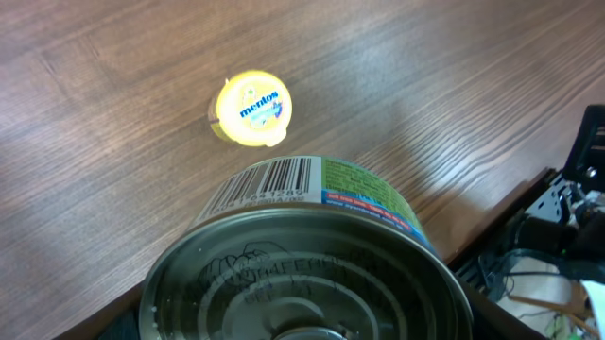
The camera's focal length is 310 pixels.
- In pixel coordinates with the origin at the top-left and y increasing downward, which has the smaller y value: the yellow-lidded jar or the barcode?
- The yellow-lidded jar
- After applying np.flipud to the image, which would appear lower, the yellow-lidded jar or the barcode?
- The yellow-lidded jar
